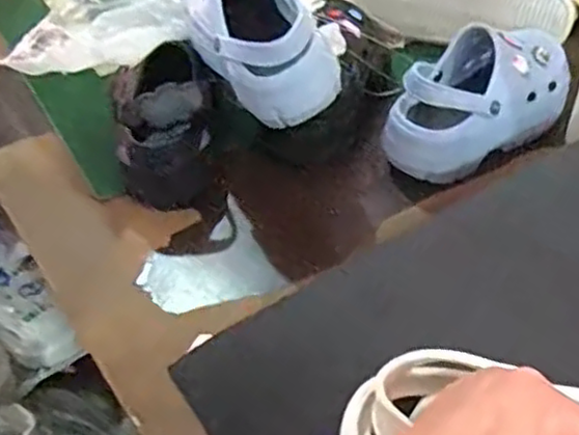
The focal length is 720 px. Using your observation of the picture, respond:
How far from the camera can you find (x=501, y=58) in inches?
29.77

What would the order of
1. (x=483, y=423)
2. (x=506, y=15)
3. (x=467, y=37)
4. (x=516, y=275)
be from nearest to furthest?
(x=483, y=423) < (x=516, y=275) < (x=467, y=37) < (x=506, y=15)

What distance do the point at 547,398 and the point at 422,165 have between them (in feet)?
1.55

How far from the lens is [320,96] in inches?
26.72

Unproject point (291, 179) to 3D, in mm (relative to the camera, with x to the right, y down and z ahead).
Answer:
(2, -40, 753)

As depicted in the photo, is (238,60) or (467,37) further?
(467,37)

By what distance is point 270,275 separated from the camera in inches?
27.88

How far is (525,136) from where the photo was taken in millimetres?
786

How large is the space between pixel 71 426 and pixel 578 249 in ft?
1.92

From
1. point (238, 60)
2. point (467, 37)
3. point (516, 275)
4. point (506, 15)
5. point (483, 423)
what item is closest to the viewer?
point (483, 423)

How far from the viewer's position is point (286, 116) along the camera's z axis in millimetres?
684

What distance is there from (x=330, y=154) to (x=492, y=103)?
0.579 ft

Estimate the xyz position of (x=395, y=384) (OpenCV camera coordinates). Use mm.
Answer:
(58, 91, 393)

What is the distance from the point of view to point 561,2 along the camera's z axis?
3.027 ft

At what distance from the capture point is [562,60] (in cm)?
83.1

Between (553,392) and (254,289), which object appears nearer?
(553,392)

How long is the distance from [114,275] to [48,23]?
0.32 metres

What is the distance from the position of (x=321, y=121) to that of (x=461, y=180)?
16.1cm

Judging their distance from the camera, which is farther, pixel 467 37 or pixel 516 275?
pixel 467 37

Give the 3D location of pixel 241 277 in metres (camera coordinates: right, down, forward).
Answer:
(-0.047, 0.058, 0.701)

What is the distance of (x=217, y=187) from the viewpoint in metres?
0.74

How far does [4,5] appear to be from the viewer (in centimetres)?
111.2

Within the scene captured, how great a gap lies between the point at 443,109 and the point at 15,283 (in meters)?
0.56
